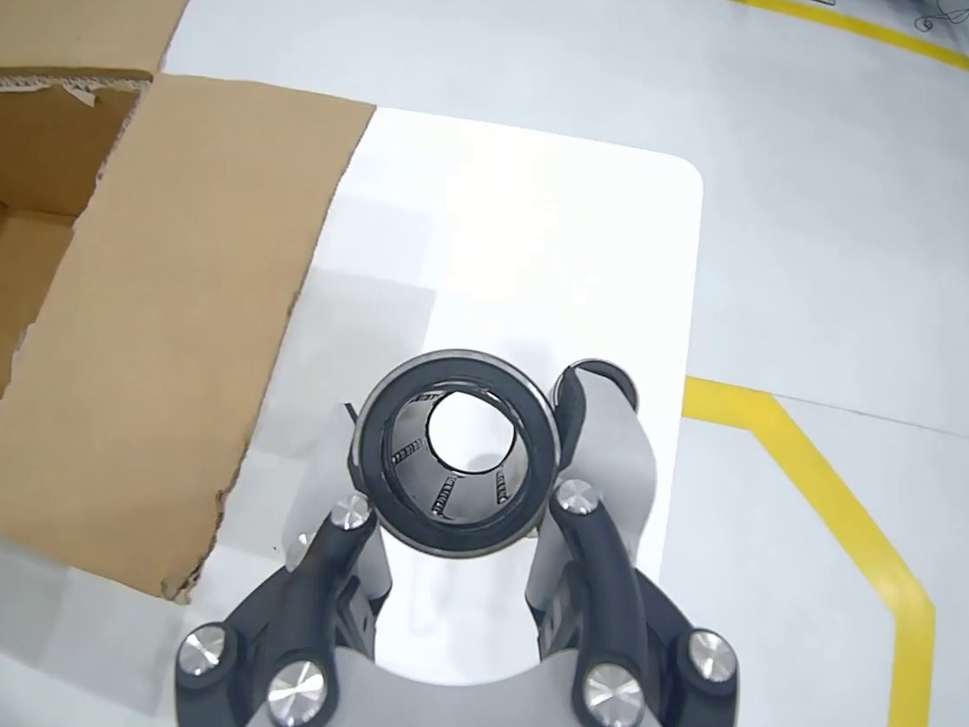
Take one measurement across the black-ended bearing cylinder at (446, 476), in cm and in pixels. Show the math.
Actual span ≈ 5.0 cm
Edge pixels: (422, 550), (488, 354)
Apparent span = √((488 − 422)² + (550 − 354)²) = 207 px
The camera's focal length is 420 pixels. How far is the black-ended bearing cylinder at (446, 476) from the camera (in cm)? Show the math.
Distance from the camera = focal length × actual span / apparent span = 420 × 5.0 / 207 = 10.1 cm
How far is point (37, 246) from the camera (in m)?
0.354
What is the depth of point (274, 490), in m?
0.310
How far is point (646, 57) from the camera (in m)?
1.206
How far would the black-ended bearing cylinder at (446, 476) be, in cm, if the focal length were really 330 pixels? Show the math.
Distance from the camera = focal length × actual span / apparent span = 330 × 5.0 / 207 = 8.0 cm
